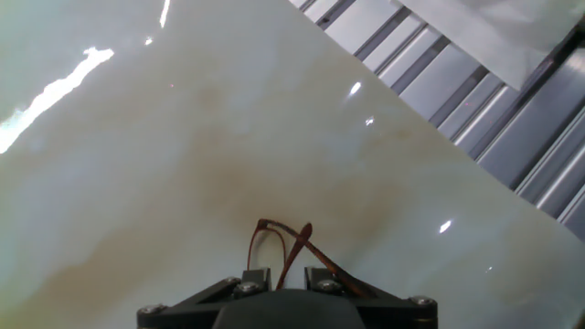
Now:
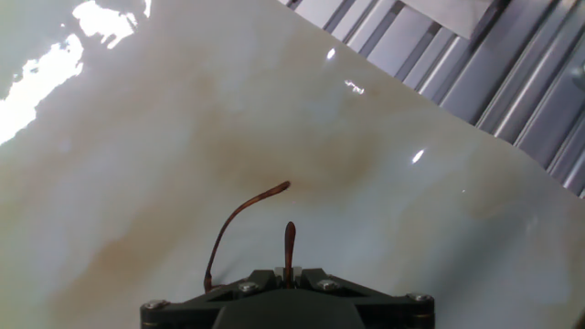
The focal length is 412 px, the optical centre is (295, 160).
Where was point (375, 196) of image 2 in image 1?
[388, 257]
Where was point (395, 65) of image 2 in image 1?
[430, 108]
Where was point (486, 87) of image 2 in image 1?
[533, 148]
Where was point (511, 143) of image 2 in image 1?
[555, 217]
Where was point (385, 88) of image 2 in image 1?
[415, 132]
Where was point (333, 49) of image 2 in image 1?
[361, 80]
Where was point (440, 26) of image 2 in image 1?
[487, 72]
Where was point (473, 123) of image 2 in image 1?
[513, 188]
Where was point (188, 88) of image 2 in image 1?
[191, 100]
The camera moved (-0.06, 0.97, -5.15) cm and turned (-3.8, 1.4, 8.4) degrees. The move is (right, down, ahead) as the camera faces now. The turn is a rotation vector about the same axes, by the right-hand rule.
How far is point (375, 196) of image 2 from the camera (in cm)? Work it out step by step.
Same point in image 1: (388, 257)
Lens distortion: small
Corrected for the turn = (388, 257) rotated by (3.8, -1.4, -8.4) degrees = (387, 215)
Shift in y = 215 − 196 = 19 px
Pixels from centre = 215 − 160 = 55 px
Depth = (focal length × move down − pixels from centre × move ahead) ÷ shift = (412 × 0.97 − 55 × (-5.15)) ÷ 19 = (399.64 − (-283.25)) ÷ 19 = 682.89 ÷ 19 = 35.9 cm
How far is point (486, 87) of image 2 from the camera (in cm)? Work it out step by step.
Same point in image 1: (533, 148)
Lens distortion: small
Corrected for the turn = (533, 148) rotated by (3.8, -1.4, -8.4) degrees = (515, 87)
Shift in x = 515 − 486 = 29 px
Pixels from centre = 515 − 295 = 220 px
Depth = (focal length × move right − pixels from centre × move ahead) ÷ shift = (412 × (-0.06) − 220 × (-5.15)) ÷ 29 = (-24.72 − (-1133)) ÷ 29 = 1108.28 ÷ 29 = 38.2 cm
